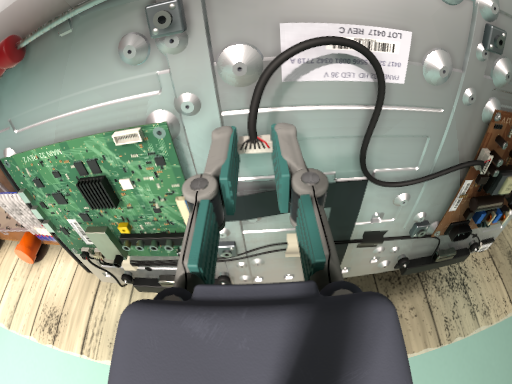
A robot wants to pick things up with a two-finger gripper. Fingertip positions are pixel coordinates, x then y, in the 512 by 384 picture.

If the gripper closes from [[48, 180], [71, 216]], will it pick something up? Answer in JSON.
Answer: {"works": false, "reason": "misses"}

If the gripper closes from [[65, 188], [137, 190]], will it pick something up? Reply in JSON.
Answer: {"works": true}

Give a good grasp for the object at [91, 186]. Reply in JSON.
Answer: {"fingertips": [[72, 196], [130, 185]]}

